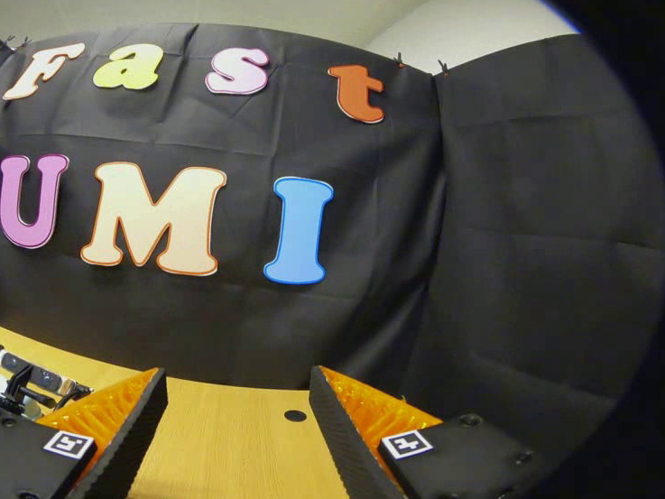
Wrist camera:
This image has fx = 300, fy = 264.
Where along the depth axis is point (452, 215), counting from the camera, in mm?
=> 843
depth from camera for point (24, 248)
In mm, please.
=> 450
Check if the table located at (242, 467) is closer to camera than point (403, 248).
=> Yep.
